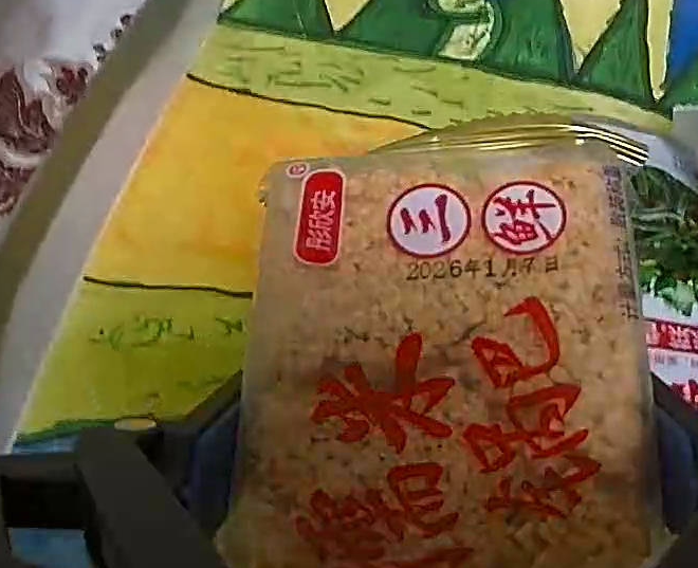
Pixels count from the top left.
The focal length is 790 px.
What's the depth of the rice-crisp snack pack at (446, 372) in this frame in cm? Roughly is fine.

Approximately 13 cm.

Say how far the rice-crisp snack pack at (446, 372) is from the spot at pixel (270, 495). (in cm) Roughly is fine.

4 cm

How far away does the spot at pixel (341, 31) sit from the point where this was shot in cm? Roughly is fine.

Looks like 28 cm.

